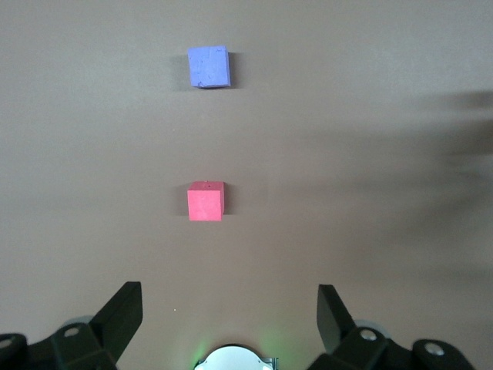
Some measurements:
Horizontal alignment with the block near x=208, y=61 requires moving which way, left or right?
Pretty sure it's left.

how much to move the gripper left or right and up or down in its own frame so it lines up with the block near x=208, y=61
The gripper should go 55 millimeters left and 237 millimeters up.

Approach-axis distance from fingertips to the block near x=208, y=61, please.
Roughly 335 millimeters ahead of the tips.

